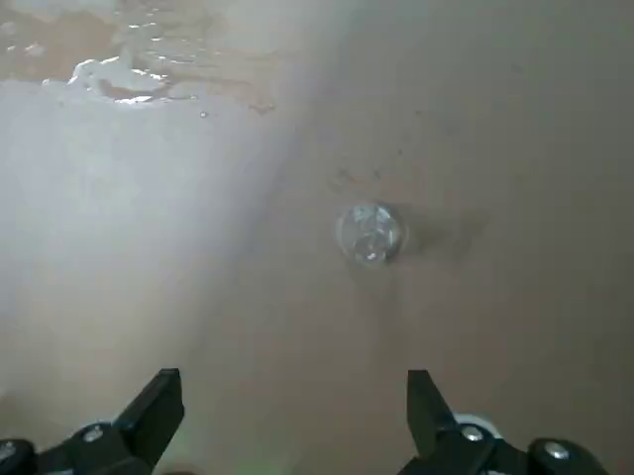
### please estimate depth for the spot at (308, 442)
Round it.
60 centimeters

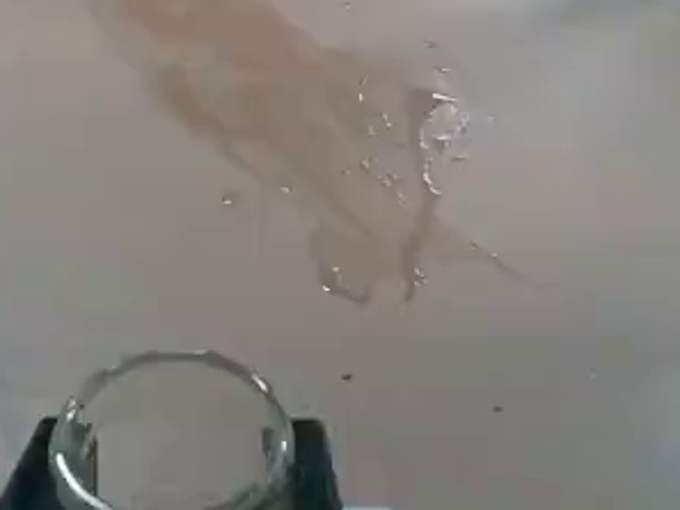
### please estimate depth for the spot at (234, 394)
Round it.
15 centimeters

